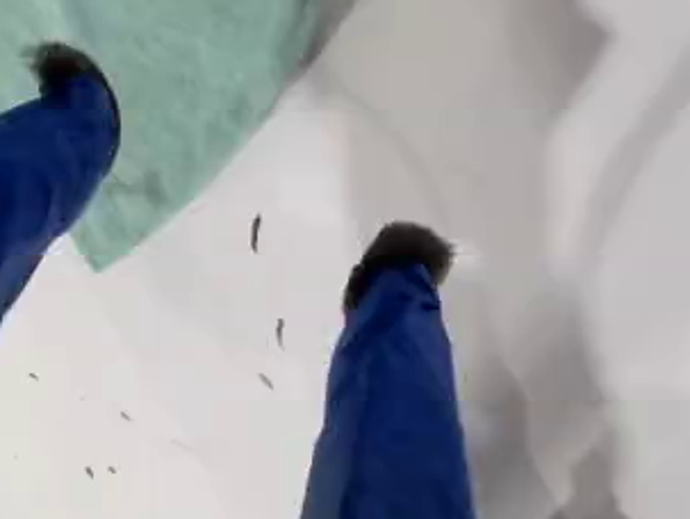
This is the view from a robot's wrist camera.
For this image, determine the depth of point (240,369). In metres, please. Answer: about 0.339 metres
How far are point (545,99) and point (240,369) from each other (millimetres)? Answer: about 123 millimetres
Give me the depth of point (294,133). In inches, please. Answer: about 12.3 inches
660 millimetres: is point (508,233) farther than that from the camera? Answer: no
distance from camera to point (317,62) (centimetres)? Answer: about 30.5 centimetres
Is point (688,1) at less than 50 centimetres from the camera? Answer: yes
